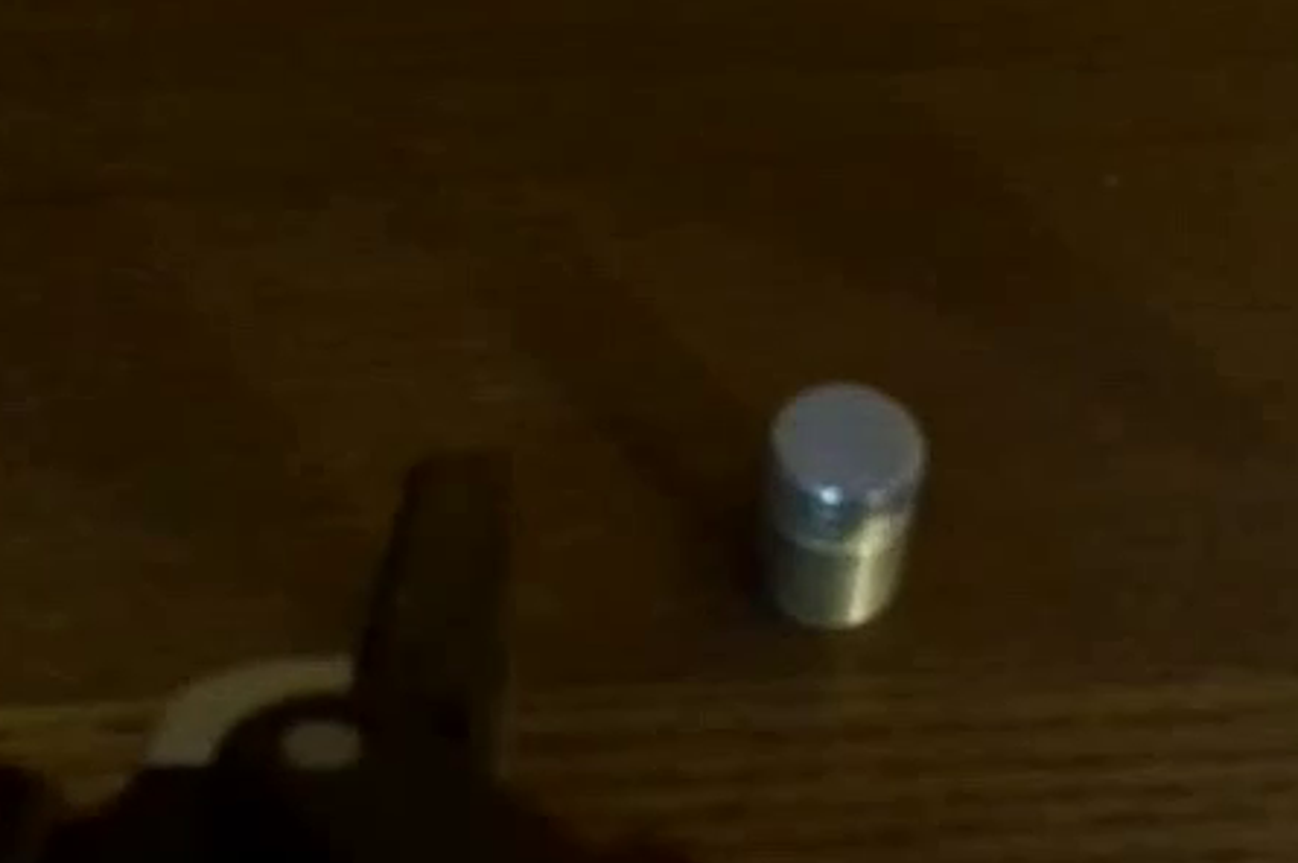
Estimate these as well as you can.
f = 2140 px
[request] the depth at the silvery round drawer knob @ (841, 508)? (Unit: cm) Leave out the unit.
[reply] 16.2
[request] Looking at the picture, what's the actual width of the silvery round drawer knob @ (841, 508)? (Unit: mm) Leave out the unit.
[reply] 12
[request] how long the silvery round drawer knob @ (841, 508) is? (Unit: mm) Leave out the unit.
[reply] 20
